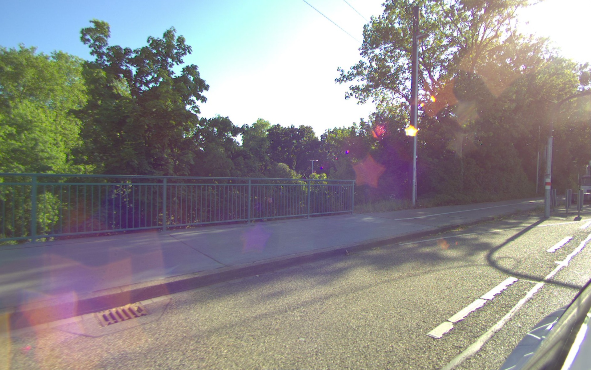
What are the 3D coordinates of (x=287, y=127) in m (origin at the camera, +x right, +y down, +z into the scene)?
(-0.99, -12.20, 71.56)

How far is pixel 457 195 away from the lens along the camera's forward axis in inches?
741

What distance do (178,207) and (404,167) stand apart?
46.9 feet

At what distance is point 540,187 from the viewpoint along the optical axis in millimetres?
35044

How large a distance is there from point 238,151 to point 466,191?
1649cm

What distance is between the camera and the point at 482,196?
70.2ft

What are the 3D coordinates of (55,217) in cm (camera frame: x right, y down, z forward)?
(-467, 69, 604)

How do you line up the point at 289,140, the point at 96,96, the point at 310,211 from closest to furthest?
the point at 96,96 < the point at 310,211 < the point at 289,140

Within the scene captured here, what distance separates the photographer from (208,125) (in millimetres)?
10920

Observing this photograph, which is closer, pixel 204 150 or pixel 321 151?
pixel 204 150

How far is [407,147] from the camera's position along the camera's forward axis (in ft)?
60.3

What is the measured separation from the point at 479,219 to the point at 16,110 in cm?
3245

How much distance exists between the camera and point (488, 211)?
14454mm

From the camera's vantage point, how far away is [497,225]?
10.9 meters

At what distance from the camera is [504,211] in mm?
14213

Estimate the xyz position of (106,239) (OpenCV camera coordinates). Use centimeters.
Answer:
(-384, 116, 636)

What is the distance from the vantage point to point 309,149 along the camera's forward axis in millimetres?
60990

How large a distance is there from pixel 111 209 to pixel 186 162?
248 centimetres

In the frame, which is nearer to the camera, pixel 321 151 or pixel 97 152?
pixel 97 152

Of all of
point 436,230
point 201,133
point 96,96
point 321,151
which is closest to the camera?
point 96,96

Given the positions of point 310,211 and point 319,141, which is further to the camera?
point 319,141

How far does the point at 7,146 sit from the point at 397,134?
26803 mm

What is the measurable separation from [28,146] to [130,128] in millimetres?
20839
